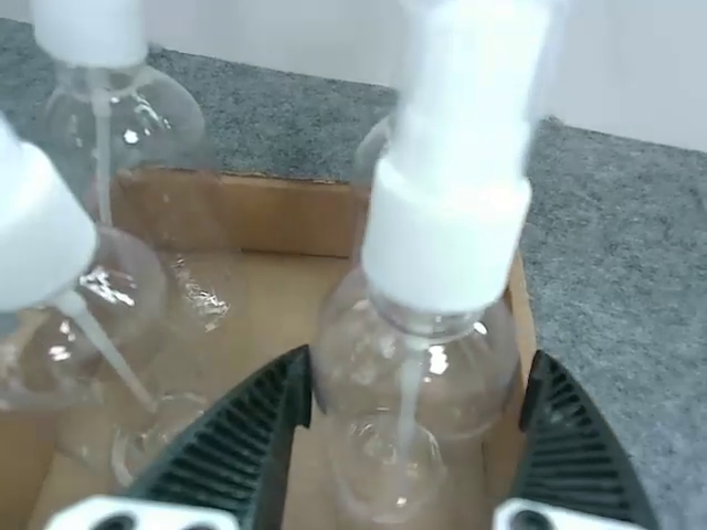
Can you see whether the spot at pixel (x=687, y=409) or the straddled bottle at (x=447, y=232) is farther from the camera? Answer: In terms of distance to the camera, between the spot at pixel (x=687, y=409) and the straddled bottle at (x=447, y=232) the larger belongs to the spot at pixel (x=687, y=409).
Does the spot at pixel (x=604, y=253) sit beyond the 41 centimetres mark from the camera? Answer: No.
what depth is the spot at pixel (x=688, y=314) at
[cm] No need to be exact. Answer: Relative to the camera, the spot at pixel (x=688, y=314) sits at a depth of 21 centimetres.
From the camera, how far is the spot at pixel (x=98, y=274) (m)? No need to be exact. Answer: The spot at pixel (x=98, y=274) has a depth from the camera of 0.09 metres.
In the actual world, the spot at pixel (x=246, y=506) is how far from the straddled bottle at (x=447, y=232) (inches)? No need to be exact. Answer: The estimated distance from the straddled bottle at (x=447, y=232) to the spot at pixel (x=246, y=506) is 2 inches.
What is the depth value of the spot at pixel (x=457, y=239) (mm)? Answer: The spot at pixel (x=457, y=239) sits 68 millimetres from the camera.
